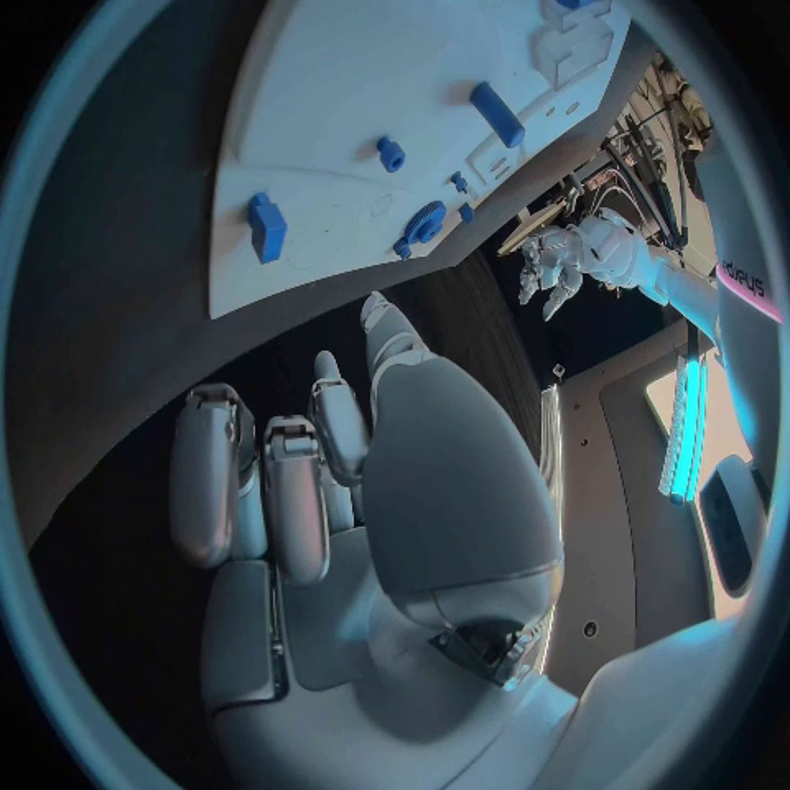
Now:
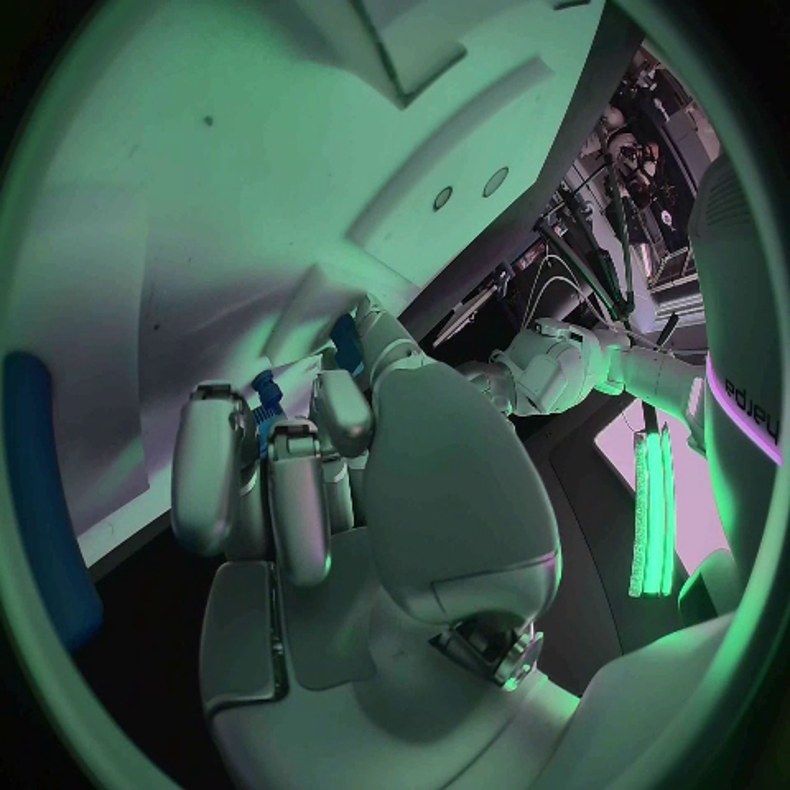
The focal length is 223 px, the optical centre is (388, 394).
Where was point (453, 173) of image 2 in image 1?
[552, 103]
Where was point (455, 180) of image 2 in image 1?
[552, 105]
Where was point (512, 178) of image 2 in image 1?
[579, 107]
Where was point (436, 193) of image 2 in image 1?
[545, 110]
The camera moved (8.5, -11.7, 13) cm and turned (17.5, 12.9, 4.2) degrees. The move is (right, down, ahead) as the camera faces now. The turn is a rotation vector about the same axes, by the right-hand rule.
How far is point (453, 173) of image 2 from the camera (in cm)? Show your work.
In image 1: (552, 103)
Lens distortion: too large to triangulate
Depth ≈ 8.2 cm
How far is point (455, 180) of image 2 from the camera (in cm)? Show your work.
In image 1: (552, 105)
Lens distortion: too large to triangulate
Depth ≈ 8.7 cm
